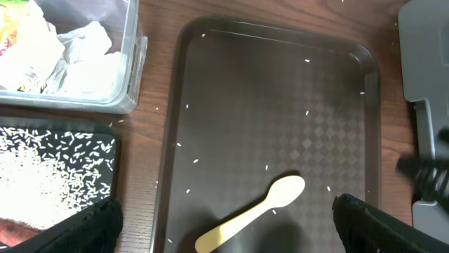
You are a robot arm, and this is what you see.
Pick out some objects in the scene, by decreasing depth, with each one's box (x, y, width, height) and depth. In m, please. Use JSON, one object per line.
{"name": "gray plastic case", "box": [398, 0, 51, 242], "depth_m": 0.338}
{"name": "black tray", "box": [150, 18, 230, 235], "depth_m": 0.317}
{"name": "wooden spoon", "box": [195, 176, 110, 77], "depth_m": 0.300}
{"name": "clear plastic container", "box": [0, 0, 147, 114], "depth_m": 0.281}
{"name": "black tray", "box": [0, 117, 121, 80], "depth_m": 0.274}

